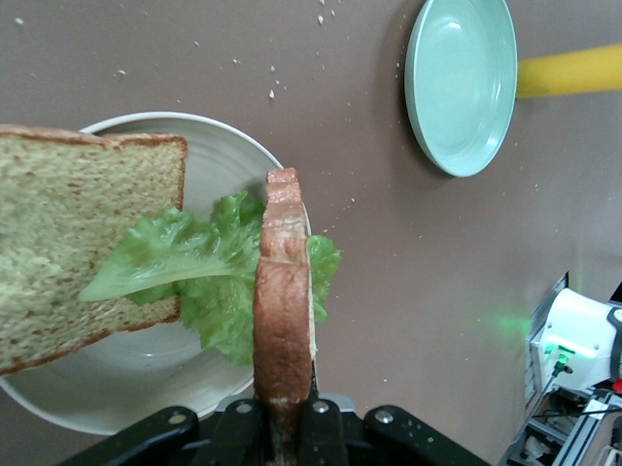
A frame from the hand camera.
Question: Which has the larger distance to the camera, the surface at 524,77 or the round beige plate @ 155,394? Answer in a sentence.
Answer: Comparing the surface at 524,77 with the round beige plate @ 155,394, the object at greater depth is the surface at 524,77.

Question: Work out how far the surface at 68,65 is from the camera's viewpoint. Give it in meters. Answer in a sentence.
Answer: Along the camera's viewing axis, the surface at 68,65 is 0.196 m out.

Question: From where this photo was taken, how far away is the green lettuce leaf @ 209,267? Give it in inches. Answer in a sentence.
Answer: The z-distance from the camera to the green lettuce leaf @ 209,267 is 8.2 in.

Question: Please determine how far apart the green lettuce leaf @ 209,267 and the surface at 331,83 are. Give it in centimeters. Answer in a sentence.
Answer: The estimated distance from the surface at 331,83 to the green lettuce leaf @ 209,267 is 18.6 cm.

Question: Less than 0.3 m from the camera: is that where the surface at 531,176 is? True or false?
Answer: False.

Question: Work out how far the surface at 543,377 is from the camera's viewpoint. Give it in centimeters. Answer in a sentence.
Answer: The surface at 543,377 has a depth from the camera of 73.7 cm.

